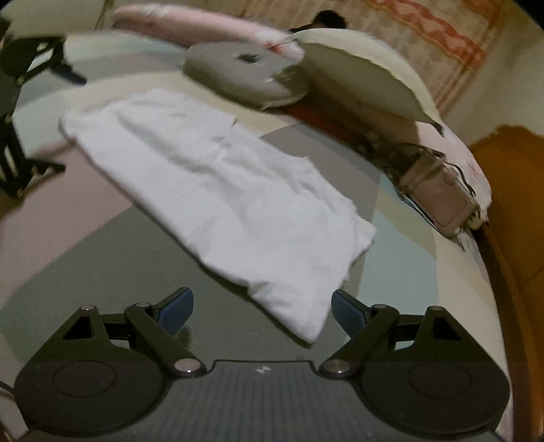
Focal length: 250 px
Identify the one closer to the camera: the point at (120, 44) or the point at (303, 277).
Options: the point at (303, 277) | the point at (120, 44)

the point at (303, 277)

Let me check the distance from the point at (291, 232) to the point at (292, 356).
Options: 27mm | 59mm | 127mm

127mm

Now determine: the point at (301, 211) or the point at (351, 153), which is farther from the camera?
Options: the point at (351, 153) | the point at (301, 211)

the point at (351, 153)

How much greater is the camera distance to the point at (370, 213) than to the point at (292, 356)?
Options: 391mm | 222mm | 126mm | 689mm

222mm

